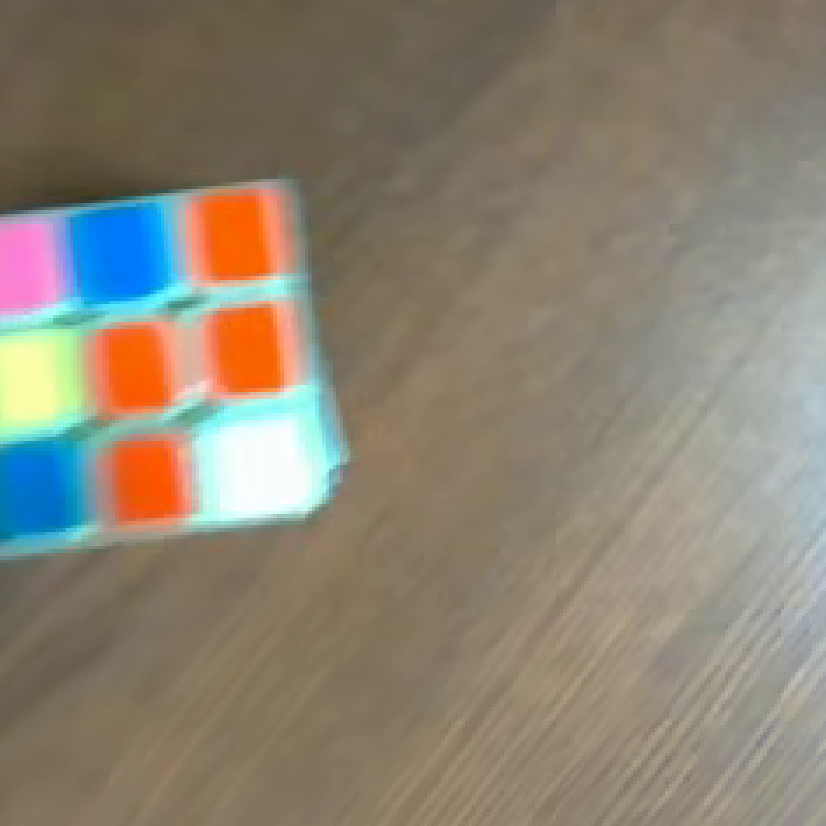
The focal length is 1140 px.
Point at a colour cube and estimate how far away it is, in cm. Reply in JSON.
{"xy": [148, 428], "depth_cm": 18.6}
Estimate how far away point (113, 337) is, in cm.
18.6
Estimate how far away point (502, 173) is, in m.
0.244
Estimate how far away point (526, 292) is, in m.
0.243
